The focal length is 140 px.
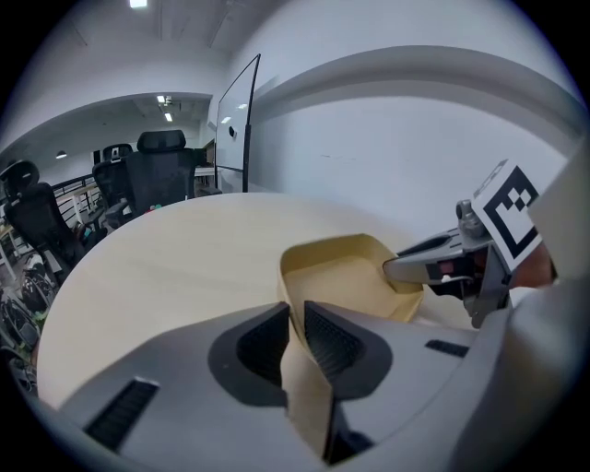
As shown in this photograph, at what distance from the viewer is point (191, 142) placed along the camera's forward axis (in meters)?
4.359

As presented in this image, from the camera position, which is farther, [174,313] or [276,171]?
[276,171]

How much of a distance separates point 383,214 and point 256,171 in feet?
4.485

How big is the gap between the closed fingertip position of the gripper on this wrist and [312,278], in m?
0.048

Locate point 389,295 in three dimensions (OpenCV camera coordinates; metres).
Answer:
(0.137, 0.085, 0.168)

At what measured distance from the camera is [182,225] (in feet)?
0.987

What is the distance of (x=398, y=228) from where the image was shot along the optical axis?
0.535m

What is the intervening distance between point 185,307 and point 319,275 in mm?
176

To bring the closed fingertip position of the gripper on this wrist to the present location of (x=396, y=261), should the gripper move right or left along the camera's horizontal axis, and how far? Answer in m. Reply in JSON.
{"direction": "right", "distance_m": 0.118}

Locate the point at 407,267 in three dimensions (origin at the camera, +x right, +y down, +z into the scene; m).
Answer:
(0.131, 0.036, 0.131)

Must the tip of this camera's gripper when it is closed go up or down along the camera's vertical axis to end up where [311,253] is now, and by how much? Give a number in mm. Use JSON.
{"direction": "up", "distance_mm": 33}

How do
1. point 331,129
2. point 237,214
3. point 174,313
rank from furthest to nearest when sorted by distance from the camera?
point 331,129
point 237,214
point 174,313

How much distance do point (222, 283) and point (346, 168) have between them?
0.766 meters

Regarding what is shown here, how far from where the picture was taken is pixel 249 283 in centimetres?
19.8

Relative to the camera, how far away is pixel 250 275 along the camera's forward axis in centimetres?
21.2

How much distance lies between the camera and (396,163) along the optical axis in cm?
48.3

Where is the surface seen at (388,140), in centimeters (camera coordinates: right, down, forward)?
(42.3, -43.1, 47.8)

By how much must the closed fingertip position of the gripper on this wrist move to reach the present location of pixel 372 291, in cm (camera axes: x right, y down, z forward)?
(10.3, 2.5, 6.3)

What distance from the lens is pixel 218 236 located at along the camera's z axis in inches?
11.34

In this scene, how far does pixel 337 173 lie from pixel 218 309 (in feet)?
2.648

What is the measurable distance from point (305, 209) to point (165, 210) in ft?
1.680

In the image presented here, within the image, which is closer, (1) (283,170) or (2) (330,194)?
(2) (330,194)

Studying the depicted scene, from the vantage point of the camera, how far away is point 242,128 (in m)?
0.807

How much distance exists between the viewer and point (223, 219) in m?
0.363

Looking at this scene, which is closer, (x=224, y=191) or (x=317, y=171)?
(x=317, y=171)

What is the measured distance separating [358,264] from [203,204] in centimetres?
52.7

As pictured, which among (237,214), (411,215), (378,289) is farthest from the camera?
(411,215)
